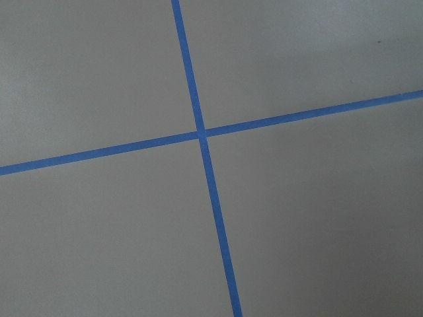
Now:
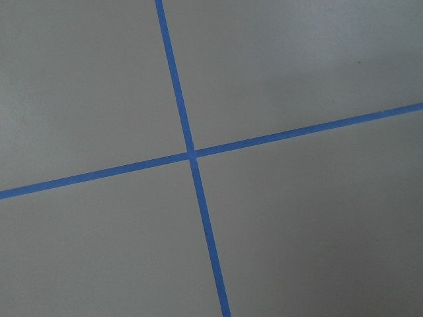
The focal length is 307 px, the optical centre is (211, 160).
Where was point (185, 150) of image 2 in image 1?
[195, 129]
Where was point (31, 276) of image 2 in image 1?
[32, 256]
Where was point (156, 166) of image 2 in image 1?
[164, 144]
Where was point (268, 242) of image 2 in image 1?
[280, 227]
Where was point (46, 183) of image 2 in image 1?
[48, 159]
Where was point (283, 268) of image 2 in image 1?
[294, 254]
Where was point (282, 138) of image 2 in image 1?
[297, 119]
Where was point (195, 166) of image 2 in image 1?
[205, 146]
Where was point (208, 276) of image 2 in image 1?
[216, 260]
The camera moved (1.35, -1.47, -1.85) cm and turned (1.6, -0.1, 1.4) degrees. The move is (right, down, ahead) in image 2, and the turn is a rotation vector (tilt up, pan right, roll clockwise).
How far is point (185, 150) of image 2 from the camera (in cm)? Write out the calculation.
In image 1: (195, 129)
Lens distortion: small
Without the rotation = (195, 129) rotated by (-1.6, 0.1, -1.4) degrees = (195, 138)
Disparity in y = 138 − 150 = -12 px
Pixels from centre = 138 − 160 = -22 px
Depth = (focal length × move down − pixels from centre × move ahead) / disparity = (307 × (-1.47) − (-22) × (-1.85)) / (-12) = (-451.29 − 40.7) / (-12) = -491.99 / (-12) = 41.0 cm
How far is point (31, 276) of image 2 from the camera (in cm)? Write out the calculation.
In image 1: (32, 256)
Lens distortion: small
Without the rotation = (32, 256) rotated by (-1.6, 0.1, -1.4) degrees = (34, 270)
Disparity in y = 270 − 276 = -6 px, too small to triangulate
Depth ≈ 36.8 cm
